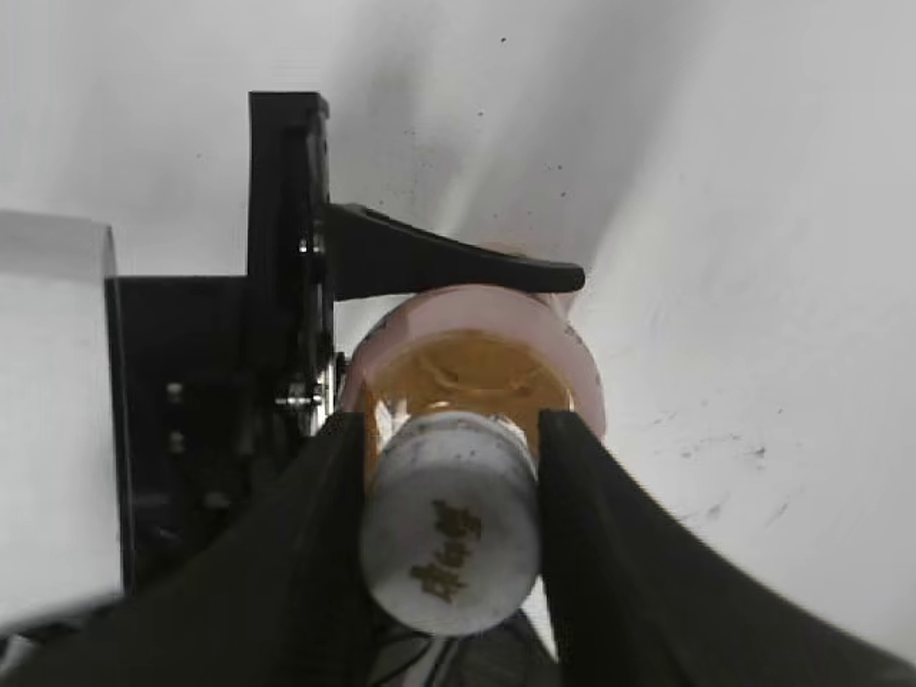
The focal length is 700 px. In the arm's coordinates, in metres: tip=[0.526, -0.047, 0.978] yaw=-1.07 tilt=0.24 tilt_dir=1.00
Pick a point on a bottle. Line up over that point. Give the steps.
Bottle: at (452, 378)
Spot straight below the gripper: (454, 464)
Error right in the picture: about -0.003 m
Error up in the picture: about 0.006 m
Picture right, in the arm's axes = (cos(yaw), sin(yaw)) = (cos(-1.07), sin(-1.07)) = (0.480, -0.877)
Picture up, in the arm's axes = (-sin(yaw), cos(yaw)) = (0.877, 0.480)
Move = error right * picture right + error up * picture up = -0.003 * (0.480, -0.877) + 0.006 * (0.877, 0.480) = (0.004, 0.006) m
New position = tip + move = (0.526, -0.047) + (0.004, 0.006) = (0.530, -0.041) m
Length of the move = sqrt(0.004^2 + 0.006^2) = 0.007 m
Lined up already (within 0.02 m)? 0.007 < 0.02, so yes
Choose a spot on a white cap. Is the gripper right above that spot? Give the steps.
White cap: at (450, 544)
Spot straight below the gripper: (454, 464)
Error right in the picture: about 0.001 m
Error up in the picture: about -0.006 m
Picture right, in the arm's axes = (cos(yaw), sin(yaw)) = (cos(-1.07), sin(-1.07)) = (0.480, -0.877)
Picture up, in the arm's axes = (-sin(yaw), cos(yaw)) = (0.877, 0.480)
Move = error right * picture right + error up * picture up = 0.001 * (0.480, -0.877) + (-0.006) * (0.877, 0.480) = (-0.005, -0.004) m
New position = tip + move = (0.526, -0.047) + (-0.005, -0.004) = (0.521, -0.051) m
Length of the move = sqrt((-0.005)^2 + (-0.004)^2) = 0.006 m
Lined up (within 0.02 m)? 0.006 < 0.02, so yes
